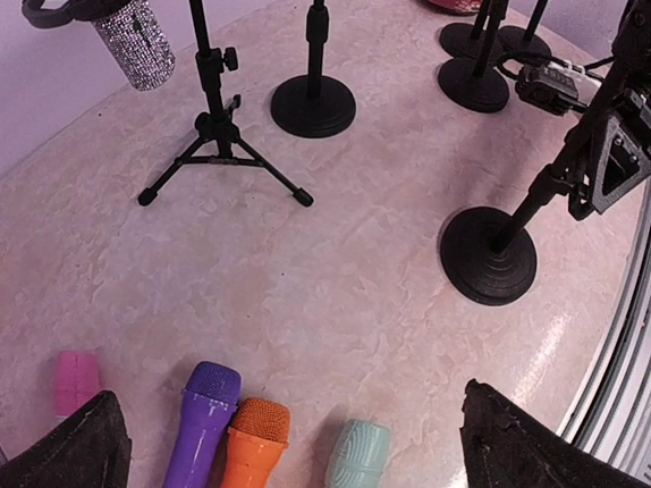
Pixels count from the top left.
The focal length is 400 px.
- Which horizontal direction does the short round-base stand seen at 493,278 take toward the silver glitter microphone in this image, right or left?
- Left.
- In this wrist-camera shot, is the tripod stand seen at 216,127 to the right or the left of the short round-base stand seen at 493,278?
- Left.
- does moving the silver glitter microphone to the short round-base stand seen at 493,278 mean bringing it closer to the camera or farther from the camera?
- Farther.
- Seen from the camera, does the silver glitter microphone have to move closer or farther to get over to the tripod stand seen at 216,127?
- Farther.
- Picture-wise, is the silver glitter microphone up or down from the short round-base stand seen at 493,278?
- Up.
